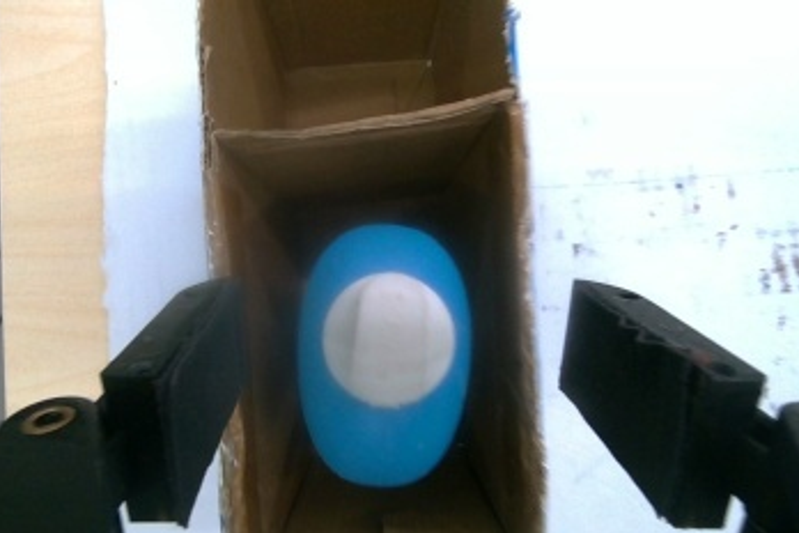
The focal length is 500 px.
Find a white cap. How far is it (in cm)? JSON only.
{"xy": [389, 327], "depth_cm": 12.0}
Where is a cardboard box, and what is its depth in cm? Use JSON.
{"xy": [379, 63], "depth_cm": 31.4}
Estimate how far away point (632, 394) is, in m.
0.081
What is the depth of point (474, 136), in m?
0.182
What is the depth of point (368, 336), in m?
0.121
